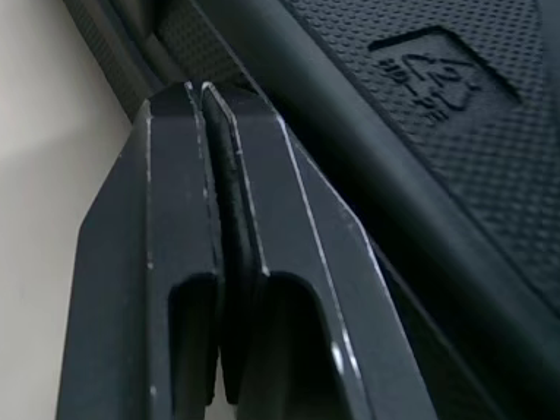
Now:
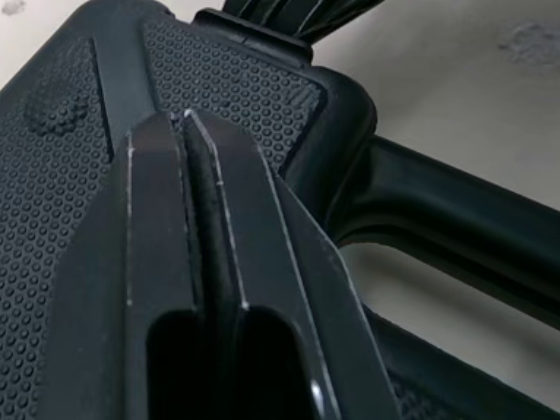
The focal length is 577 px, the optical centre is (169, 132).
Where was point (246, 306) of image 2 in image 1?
on the gripper
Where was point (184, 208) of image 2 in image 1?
on the gripper
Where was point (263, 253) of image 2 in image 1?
on the gripper
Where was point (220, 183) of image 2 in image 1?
on the gripper
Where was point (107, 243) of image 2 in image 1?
on the gripper
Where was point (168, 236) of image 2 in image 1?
on the gripper
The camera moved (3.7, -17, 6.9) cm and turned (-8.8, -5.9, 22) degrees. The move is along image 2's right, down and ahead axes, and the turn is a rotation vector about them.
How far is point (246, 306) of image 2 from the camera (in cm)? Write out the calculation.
In image 1: it moves with the camera, so can't triangulate
Estimated depth ≈ 5.8 cm
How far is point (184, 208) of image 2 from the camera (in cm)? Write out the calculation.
In image 1: it moves with the camera, so can't triangulate
Estimated depth ≈ 6.7 cm
